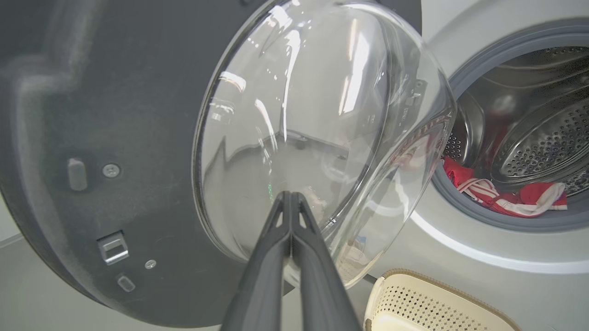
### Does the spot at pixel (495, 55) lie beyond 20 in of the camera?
No

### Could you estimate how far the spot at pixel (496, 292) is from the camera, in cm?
Maybe 42.5 cm.

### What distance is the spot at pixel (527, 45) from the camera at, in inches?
11.5 in or so.

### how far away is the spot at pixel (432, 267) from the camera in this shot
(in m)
The depth is 0.481 m.

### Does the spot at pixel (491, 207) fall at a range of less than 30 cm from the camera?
No

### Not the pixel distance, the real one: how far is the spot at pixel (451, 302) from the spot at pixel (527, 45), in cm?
~47.5 cm

